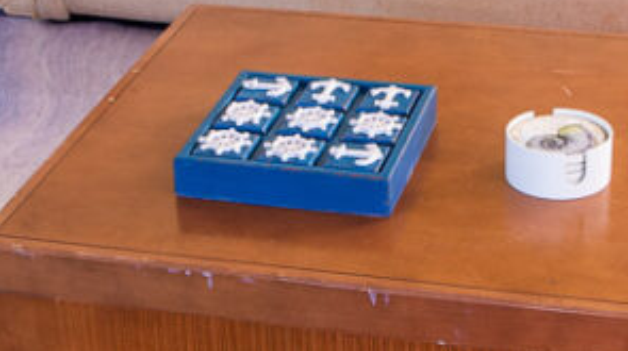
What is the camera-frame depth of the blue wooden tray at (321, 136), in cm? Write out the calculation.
Edge pixels: (192, 134), (423, 154)
Physical size across the view ~ 24.3 cm
Apparent size = sqrt((423 - 192)**2 + (154 - 134)**2) = 232 px
Focal length ~ 1630 px
Distance = focal length * physical size / apparent size = 1630 * 24.3 / 232 = 170.7 cm
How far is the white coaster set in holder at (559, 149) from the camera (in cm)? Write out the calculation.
Edge pixels: (503, 155), (613, 155)
Physical size across the view ~ 11.4 cm
Apparent size = 613 - 503 = 110 px
Distance = focal length * physical size / apparent size = 1630 * 11.4 / 110 = 168.9 cm
